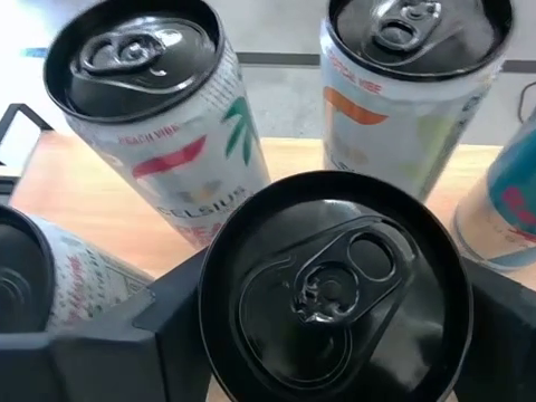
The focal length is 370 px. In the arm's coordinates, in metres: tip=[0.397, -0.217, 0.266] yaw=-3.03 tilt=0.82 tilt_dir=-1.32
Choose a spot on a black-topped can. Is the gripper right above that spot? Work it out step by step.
Black-topped can: at (332, 279)
Where the gripper would land: (331, 262)
Gap right in the image ~ 0.002 m
Gap up in the image ~ -0.011 m
Image right, in the arm's axes = (cos(yaw), sin(yaw)) = (cos(-3.03), sin(-3.03)) = (-0.994, -0.111)
Image up, in the arm's axes = (-sin(yaw), cos(yaw)) = (0.111, -0.994)
Move = gap right * image right + gap up * image up = 0.002 * (-0.994, -0.111) + (-0.011) * (0.111, -0.994) = (-0.003, 0.011) m
Target = tip + move = (0.397, -0.217) + (-0.003, 0.011) = (0.394, -0.206) m
Length of the move = sqrt((-0.003)**2 + 0.011**2) = 0.011 m
Lined up (within 0.02 m)? 0.011 < 0.02, so yes
